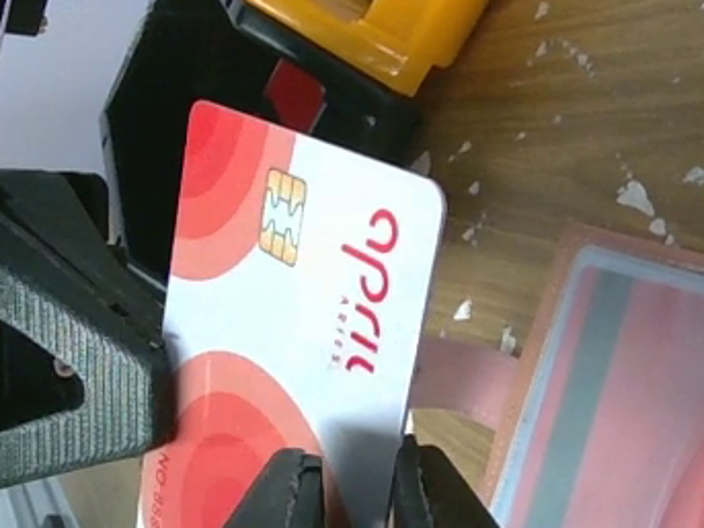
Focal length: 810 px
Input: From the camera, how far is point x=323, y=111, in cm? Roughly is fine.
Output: 28 cm
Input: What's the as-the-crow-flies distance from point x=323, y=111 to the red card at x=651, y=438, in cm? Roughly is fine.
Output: 15 cm
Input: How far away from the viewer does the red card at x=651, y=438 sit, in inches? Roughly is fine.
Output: 7 in
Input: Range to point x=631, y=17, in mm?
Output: 228 mm
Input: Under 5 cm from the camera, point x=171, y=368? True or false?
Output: false
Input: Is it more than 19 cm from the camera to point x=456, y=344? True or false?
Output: true
